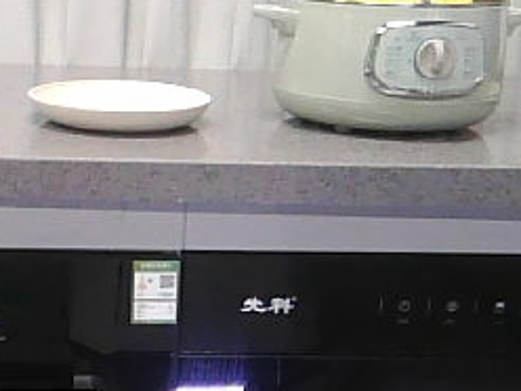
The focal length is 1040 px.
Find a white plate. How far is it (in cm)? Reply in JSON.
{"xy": [72, 110], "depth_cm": 103.3}
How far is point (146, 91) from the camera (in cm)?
118.1
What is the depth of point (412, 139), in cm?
106.5
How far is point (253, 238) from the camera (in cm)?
98.2
